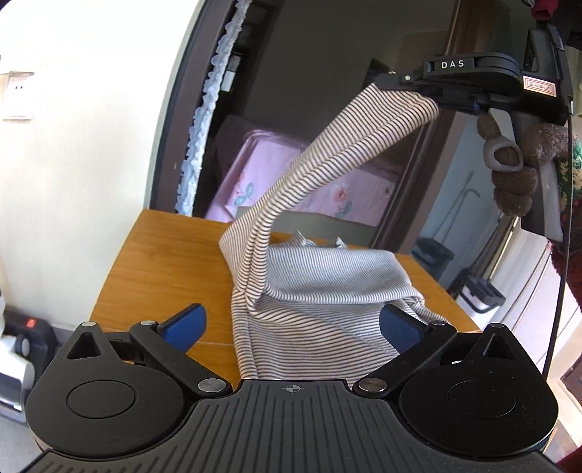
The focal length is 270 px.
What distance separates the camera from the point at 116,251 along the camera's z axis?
20.38 inches

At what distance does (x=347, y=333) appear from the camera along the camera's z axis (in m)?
0.274

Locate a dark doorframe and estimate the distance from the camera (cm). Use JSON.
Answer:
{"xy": [189, 109], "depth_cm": 51.8}

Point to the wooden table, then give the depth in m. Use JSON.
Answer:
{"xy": [153, 262], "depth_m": 0.304}

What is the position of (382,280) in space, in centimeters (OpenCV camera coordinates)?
(12.9, 5.9, 37.2)

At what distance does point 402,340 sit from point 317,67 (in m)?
3.524

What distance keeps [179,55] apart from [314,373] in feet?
1.867

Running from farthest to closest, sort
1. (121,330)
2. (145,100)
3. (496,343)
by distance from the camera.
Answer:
(145,100) > (121,330) > (496,343)

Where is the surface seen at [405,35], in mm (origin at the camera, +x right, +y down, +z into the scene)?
(1643, -2961, 2845)

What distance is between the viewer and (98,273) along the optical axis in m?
0.525

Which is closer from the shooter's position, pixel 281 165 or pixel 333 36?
pixel 281 165

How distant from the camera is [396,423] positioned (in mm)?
45

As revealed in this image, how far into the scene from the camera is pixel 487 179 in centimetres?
128.0

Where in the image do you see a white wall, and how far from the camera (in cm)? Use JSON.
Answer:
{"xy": [73, 146], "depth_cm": 38.2}

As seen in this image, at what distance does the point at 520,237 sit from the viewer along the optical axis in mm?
1110

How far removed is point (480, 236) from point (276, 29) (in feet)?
9.956

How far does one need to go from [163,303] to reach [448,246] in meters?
1.661

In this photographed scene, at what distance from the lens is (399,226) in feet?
3.024

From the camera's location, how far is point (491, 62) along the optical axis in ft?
0.408

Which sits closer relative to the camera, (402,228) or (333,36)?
(402,228)

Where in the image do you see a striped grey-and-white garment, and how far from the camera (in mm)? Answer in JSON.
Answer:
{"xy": [320, 287], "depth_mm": 330}
